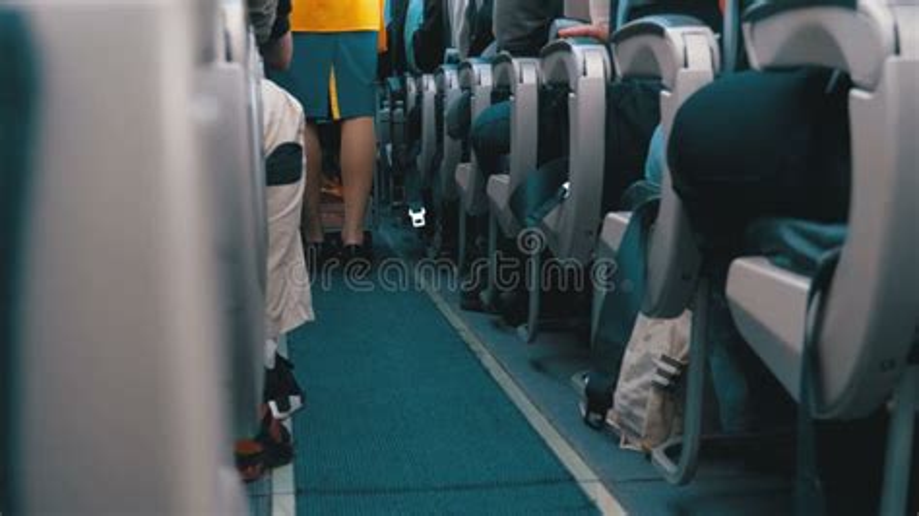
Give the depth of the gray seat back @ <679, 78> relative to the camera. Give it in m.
About 3.29 m
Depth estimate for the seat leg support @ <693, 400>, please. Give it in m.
About 3.55 m
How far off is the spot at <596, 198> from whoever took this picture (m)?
About 4.12 m
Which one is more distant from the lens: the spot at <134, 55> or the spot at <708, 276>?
The spot at <708, 276>
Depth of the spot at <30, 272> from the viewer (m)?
About 2.17 m
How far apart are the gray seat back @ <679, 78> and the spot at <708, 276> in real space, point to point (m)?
About 0.44 m
